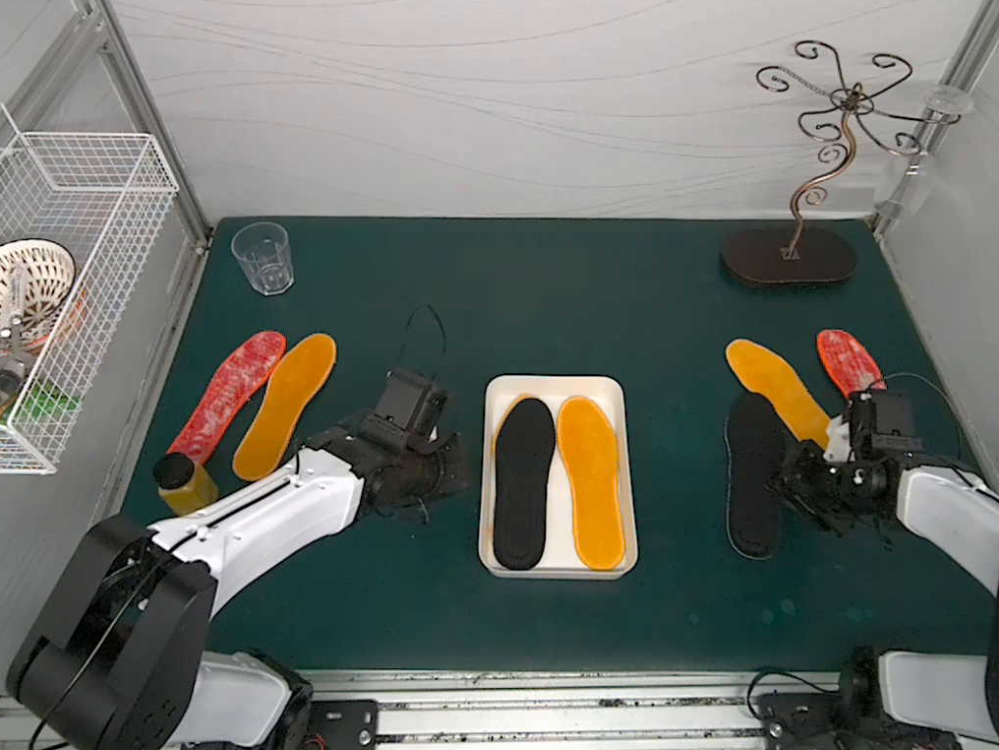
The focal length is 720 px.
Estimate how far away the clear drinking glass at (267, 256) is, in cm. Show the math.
Edge pixels: (247, 221), (287, 292)
Physical span: about 12.5 cm
Span in pixels = sqrt((287 - 247)^2 + (292 - 221)^2) = 81 px
Distance = focal length * physical span / span in pixels = 720 * 12.5 / 81 = 111.1 cm
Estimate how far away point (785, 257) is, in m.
1.185
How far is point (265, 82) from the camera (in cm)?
105.1
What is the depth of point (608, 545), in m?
0.881
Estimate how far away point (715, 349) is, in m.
1.085
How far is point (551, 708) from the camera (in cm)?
78.1
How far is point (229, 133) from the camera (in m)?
1.120
